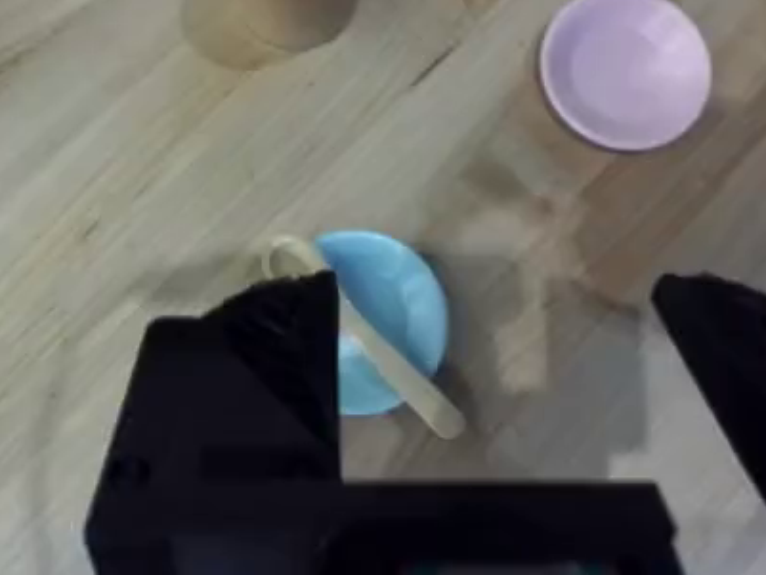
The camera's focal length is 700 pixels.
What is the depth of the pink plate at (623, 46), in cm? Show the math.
True size ≈ 7.9 cm
Edges: (565, 7), (686, 129)
Apparent size = √((686 − 565)² + (129 − 7)²) = 172 px
Distance from the camera = focal length × true size ÷ apparent size = 700 × 7.9 ÷ 172 = 32.2 cm
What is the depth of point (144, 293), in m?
0.308
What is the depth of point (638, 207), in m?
0.322
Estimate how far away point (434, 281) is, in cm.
30.1
